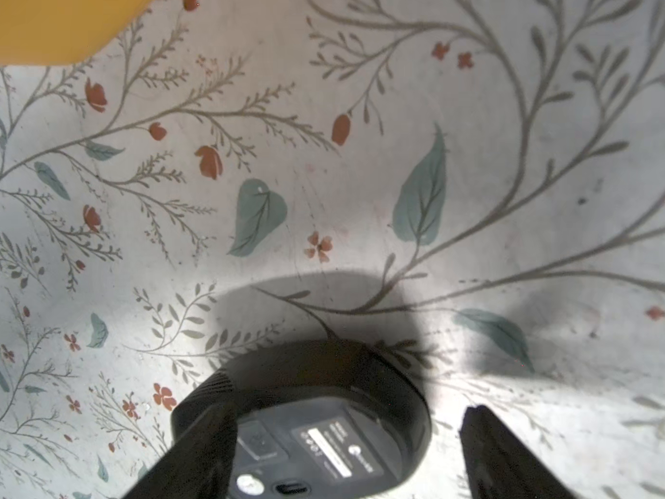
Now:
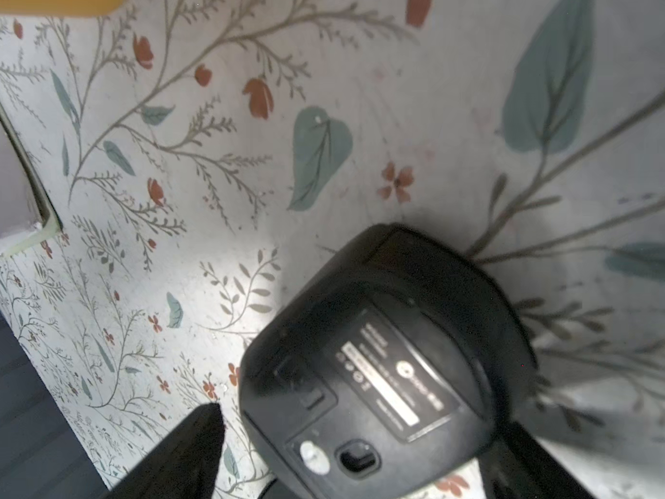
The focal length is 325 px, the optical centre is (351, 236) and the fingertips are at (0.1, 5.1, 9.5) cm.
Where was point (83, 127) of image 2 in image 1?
[11, 143]
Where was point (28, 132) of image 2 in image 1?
out of view
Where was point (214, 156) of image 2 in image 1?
[160, 198]
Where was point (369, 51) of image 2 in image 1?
[304, 151]
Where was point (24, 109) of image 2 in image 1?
out of view
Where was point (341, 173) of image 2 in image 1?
[276, 233]
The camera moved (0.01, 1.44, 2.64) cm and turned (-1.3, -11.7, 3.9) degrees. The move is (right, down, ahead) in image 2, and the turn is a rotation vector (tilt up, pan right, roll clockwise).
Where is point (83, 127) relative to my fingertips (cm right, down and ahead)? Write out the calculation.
Same point in image 1: (11, 143)
Lens distortion: small
With the camera's turn undone = (11, 143) rotated by (1.3, 11.7, -3.9) degrees = (121, 168)
Disparity in y = 168 - 127 = 41 px
Pixels from centre = 168 - 236 = -68 px
Depth = (focal length * move down - pixels from centre * move ahead) / disparity = (325 * 1.44 - (-68) * 2.64) / 41 = (468 - (-179.52)) / 41 = 647.52 / 41 = 15.8 cm
Right of the camera ≈ -13.0 cm
Down from the camera ≈ -4.9 cm
Offset = (right, down, depth) - fingertips = (-13.0, -4.9, 15.8) - (0.1, 5.1, 9.5) = (-13.1, -10.0, 6.3) cm
Is that point where the fingertips would close? no
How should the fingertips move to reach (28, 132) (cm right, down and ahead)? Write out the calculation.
Same point in image 1: out of view, so can't triangulate
Estimated depth ≈ 19.2 cm
Right of the camera ≈ -19.1 cm
Down from the camera ≈ -5.7 cm
Offset = (right, down, depth) - fingertips = (-19.1, -5.7, 19.2) - (0.1, 5.1, 9.5) = (-19.2, -10.8, 9.7) cm
Is that point where the fingertips would close? no
